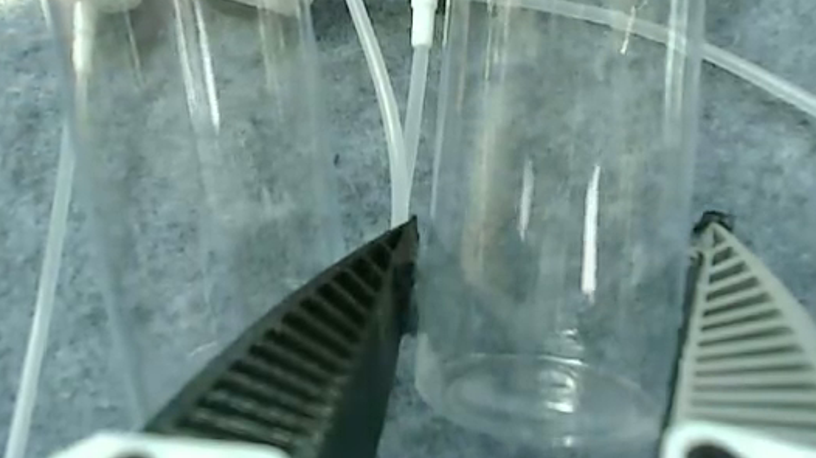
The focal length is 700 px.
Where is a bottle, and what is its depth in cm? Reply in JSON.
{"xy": [551, 280], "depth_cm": 12.6}
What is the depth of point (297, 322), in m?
0.103
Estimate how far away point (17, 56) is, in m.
0.174
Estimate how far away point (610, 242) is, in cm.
12.5
